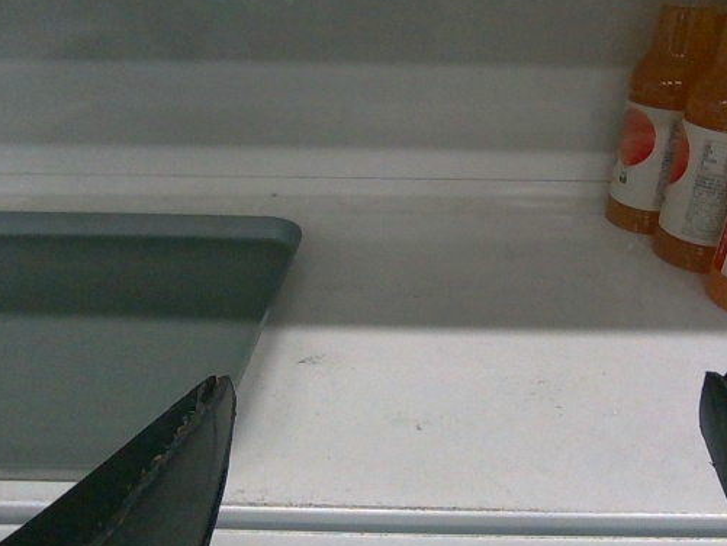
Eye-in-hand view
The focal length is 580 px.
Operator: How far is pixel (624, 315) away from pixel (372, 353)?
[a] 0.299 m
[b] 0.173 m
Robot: b
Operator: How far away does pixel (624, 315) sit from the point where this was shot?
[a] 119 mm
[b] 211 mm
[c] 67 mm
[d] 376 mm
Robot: d
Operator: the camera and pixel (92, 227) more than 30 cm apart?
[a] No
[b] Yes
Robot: b
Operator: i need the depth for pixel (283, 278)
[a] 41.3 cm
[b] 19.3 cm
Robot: a
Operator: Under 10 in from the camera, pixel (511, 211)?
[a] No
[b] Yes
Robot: a
